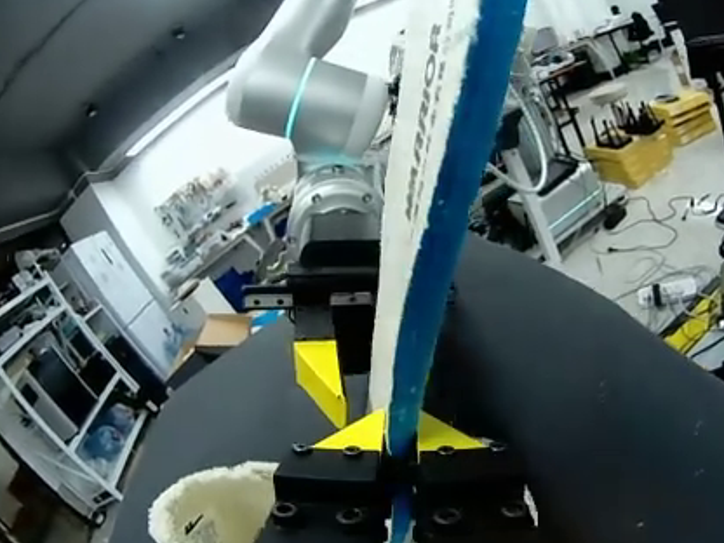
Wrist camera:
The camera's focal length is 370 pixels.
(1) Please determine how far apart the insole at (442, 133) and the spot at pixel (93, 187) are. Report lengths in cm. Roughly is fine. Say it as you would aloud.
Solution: Five hundred eleven centimetres.
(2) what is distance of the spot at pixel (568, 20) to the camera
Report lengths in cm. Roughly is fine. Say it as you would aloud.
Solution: Three hundred eighty-six centimetres.
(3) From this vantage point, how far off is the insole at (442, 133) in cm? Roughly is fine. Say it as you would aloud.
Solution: Five centimetres.
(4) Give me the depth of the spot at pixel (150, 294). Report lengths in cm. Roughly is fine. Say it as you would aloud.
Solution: Three hundred ninety-five centimetres.
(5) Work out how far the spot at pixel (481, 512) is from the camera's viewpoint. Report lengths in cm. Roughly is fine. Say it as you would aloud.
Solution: Seven centimetres.
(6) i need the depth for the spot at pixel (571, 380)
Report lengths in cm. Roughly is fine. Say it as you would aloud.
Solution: Twenty centimetres.
